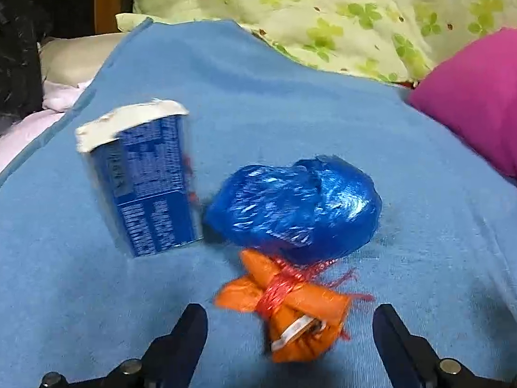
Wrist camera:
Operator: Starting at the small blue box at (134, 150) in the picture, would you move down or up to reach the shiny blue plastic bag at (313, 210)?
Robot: down
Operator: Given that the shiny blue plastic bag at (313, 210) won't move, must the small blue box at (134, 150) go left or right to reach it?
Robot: right
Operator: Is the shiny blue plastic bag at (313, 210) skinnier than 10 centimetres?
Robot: yes
